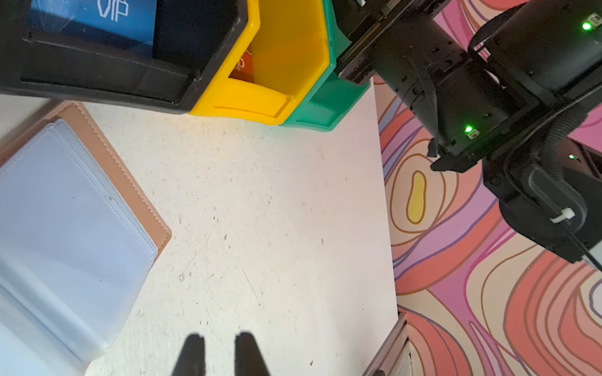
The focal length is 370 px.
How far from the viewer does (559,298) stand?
2.340 feet

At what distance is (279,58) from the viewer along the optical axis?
12.31 inches

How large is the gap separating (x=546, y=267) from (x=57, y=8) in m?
0.775

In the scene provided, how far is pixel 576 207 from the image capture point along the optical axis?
0.283 meters

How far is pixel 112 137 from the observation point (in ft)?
0.652

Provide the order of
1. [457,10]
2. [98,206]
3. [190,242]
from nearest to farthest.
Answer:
[98,206], [190,242], [457,10]

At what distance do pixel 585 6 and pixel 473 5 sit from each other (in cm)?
55.2

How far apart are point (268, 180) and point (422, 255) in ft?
1.690

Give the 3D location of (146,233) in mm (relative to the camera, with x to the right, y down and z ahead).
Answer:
(-93, 26, 210)

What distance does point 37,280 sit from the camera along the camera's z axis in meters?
0.146

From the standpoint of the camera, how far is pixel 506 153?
0.297 metres

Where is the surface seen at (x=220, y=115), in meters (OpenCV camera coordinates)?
(-0.056, -0.047, 0.246)

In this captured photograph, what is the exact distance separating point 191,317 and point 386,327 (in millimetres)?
497

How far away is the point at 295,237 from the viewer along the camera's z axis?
0.407 metres

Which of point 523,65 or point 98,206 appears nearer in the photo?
point 98,206

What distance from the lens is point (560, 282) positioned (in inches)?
27.95

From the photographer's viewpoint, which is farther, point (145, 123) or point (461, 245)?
point (461, 245)

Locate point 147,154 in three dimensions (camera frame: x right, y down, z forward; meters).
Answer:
(-0.099, -0.020, 0.222)

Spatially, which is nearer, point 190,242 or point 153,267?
point 153,267

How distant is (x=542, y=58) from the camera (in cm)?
26.4

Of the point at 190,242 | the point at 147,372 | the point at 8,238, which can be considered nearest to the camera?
the point at 8,238

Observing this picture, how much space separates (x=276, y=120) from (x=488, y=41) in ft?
0.515

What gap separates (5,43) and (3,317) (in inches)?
4.11
